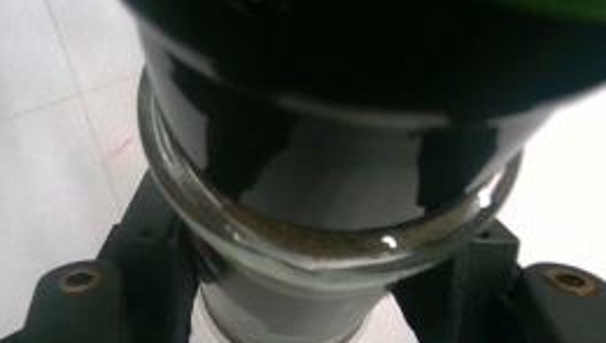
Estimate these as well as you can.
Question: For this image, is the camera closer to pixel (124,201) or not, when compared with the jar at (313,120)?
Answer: no

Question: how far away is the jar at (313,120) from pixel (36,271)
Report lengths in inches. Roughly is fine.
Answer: About 8 inches apart.

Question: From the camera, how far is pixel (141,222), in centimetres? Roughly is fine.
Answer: Approximately 8 centimetres.

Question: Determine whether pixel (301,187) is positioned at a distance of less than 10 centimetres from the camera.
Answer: yes

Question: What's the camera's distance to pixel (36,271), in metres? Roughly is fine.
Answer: 0.20 metres.

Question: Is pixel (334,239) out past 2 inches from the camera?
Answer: yes

